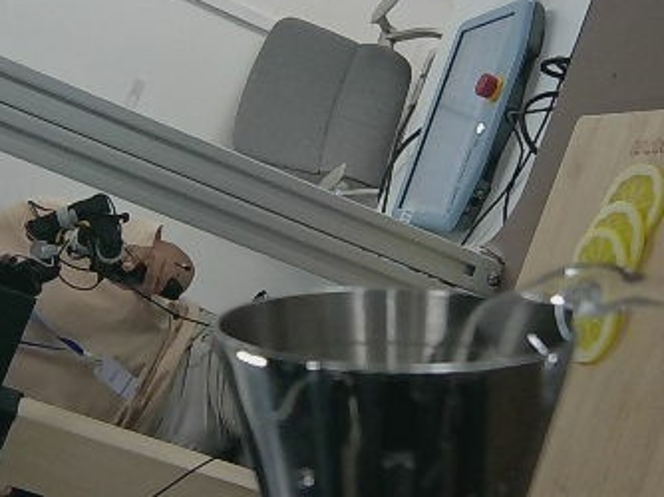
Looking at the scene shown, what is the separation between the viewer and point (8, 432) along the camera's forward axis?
1250 millimetres

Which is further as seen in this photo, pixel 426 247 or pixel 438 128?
pixel 438 128

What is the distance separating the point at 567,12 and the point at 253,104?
152.5cm

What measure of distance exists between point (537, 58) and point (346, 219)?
49.2cm

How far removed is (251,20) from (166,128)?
2043 mm

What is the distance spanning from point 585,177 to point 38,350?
4.413ft

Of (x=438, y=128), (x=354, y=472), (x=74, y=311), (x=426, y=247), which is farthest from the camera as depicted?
(x=74, y=311)

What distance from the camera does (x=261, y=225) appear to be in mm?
674

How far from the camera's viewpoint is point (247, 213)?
66.9cm

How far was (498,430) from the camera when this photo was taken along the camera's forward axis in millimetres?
217

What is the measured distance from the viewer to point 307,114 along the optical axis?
98.74 inches

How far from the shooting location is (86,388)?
1756mm

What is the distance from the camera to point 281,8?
2640 millimetres

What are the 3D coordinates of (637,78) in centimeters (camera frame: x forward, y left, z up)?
(64.2, -21.3, 11.9)

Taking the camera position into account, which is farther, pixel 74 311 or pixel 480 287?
pixel 74 311

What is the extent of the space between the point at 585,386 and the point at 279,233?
0.244 m

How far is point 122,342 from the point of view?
1.775 metres

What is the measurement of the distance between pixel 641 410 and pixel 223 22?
2274mm

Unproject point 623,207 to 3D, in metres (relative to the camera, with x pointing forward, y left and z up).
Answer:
(0.555, -0.174, 0.025)

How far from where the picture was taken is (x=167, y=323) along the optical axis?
1.805m

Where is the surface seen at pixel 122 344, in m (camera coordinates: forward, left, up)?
(1.774, 0.399, -0.182)

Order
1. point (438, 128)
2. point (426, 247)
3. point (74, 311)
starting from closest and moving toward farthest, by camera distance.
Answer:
point (426, 247) → point (438, 128) → point (74, 311)

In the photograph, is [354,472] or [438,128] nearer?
[354,472]
